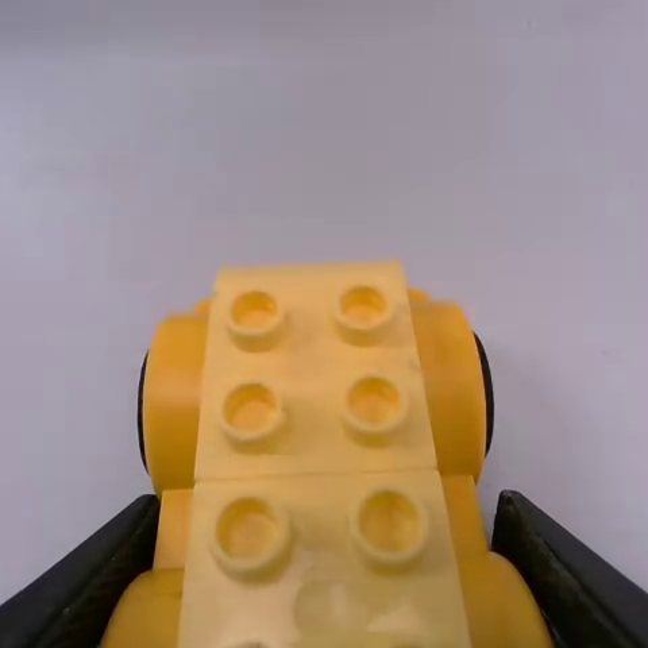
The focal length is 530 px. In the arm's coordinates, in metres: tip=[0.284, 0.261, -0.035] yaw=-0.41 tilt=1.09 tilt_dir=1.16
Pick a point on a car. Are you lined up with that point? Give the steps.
Car: at (321, 407)
Spot straight below the gripper: (329, 524)
Error right in the image ~ -0.001 m
Error up in the image ~ 0.006 m
Image right, in the arm's axes = (cos(yaw), sin(yaw)) = (cos(-0.41), sin(-0.41)) = (0.917, -0.399)
Image up, in the arm's axes = (-sin(yaw), cos(yaw)) = (0.399, 0.917)
Move = error right * image right + error up * image up = -0.001 * (0.917, -0.399) + 0.006 * (0.399, 0.917) = (0.001, 0.006) m
Target = tip + move = (0.284, 0.261) + (0.001, 0.006) = (0.285, 0.267) m
Length of the move = sqrt(0.001**2 + 0.006**2) = 0.006 m
Lined up (within 0.02 m)? 0.006 < 0.02, so yes
